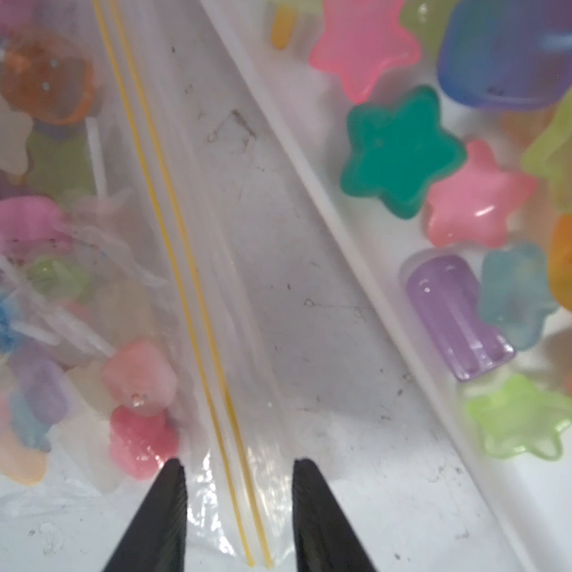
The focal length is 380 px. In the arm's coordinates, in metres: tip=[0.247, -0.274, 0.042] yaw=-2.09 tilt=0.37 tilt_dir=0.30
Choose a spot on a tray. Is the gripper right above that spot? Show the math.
Tray: at (381, 258)
Spot straight below the gripper: (266, 423)
Offset right in the picture ≈ 0.029 m
Offset up in the picture ≈ 0.051 m
Picture right, in the arm's axes = (cos(yaw), sin(yaw)) = (cos(-2.09), sin(-2.09)) = (-0.496, -0.868)
Picture up, in the arm's axes = (-sin(yaw), cos(yaw)) = (0.868, -0.496)
Move = offset right × picture right + offset up × picture up = 0.029 × (-0.496, -0.868) + 0.051 × (0.868, -0.496) = (0.030, -0.050) m
Target = tip + move = (0.247, -0.274) + (0.030, -0.050) = (0.277, -0.324) m
Distance to move = √(0.030² + (-0.050)²) = 0.058 m
Lined up (within 0.02 m)? 0.058 ≥ 0.02, so no
